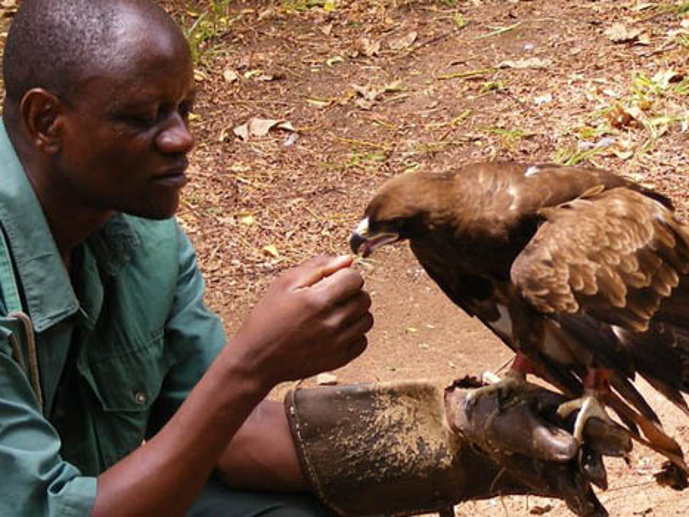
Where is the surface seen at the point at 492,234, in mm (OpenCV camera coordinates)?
(396, -66, 3576)

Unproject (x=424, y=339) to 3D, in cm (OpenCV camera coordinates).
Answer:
(34, 34, 563)

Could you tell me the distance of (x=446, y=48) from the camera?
822 centimetres

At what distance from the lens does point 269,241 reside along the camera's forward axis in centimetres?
644

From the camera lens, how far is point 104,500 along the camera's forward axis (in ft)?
9.48

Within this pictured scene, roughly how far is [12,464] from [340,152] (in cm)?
450

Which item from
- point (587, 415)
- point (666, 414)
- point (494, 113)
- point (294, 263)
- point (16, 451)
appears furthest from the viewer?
point (494, 113)

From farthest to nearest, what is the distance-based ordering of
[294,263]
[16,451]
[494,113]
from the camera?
[494,113] → [294,263] → [16,451]

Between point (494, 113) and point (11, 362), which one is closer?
point (11, 362)

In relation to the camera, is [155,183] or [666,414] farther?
[666,414]

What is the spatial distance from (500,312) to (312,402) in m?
0.59

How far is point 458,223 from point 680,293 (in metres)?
0.63

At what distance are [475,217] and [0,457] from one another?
1.41 m

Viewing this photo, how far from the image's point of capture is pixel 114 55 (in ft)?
9.48

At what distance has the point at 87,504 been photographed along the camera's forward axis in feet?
9.39

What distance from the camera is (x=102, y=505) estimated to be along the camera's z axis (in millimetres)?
2887

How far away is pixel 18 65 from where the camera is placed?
2968 millimetres

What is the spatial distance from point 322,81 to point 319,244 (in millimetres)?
1854

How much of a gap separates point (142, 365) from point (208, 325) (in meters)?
0.27

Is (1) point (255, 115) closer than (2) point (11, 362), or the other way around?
(2) point (11, 362)

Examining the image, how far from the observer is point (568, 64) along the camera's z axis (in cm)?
784

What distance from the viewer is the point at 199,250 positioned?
6410mm

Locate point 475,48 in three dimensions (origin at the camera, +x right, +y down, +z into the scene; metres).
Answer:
(0.80, -1.29, 8.16)
